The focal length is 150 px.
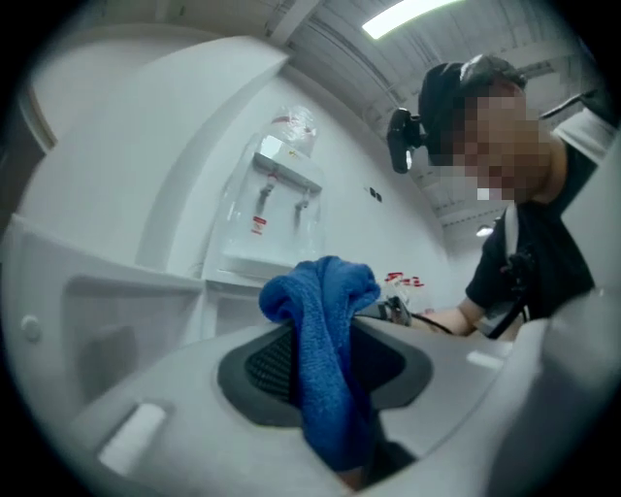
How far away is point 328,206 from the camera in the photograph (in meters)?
0.92

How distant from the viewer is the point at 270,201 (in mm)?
387

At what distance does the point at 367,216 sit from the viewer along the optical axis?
3.838 feet

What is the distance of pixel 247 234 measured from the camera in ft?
1.08

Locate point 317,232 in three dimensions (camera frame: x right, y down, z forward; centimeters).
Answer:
(0.6, -4.4, 44.6)

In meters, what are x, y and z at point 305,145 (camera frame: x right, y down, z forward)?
(-0.046, -0.442, 0.560)

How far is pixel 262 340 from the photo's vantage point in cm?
7.0

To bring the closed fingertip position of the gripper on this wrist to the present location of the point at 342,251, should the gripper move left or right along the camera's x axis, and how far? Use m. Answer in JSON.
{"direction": "right", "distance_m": 0.155}

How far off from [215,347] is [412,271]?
1.89 metres

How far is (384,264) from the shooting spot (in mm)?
1183

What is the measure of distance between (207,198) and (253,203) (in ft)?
1.00

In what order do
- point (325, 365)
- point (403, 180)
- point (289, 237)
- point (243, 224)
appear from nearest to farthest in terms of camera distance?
point (325, 365) < point (243, 224) < point (289, 237) < point (403, 180)

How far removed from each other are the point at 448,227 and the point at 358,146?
3714mm

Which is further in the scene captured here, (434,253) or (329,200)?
(434,253)

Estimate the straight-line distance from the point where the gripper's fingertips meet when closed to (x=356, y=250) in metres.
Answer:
0.92

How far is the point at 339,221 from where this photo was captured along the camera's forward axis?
3.104ft

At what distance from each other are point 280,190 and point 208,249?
26.4cm

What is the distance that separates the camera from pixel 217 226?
0.27 m

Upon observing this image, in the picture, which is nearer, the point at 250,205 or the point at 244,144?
the point at 250,205

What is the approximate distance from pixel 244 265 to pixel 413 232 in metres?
2.16

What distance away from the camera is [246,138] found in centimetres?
63.2

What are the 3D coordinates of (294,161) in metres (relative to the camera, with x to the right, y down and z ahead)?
(-0.068, -0.271, 0.424)

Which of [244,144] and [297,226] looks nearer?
[297,226]

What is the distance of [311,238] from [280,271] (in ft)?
0.52

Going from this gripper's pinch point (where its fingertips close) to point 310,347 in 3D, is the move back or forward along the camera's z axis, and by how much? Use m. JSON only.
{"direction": "back", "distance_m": 0.023}

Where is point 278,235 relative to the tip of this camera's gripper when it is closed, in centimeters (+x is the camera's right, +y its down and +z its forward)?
(-10.7, -8.4, 27.5)

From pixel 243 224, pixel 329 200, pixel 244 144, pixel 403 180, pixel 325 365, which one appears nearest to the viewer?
pixel 325 365
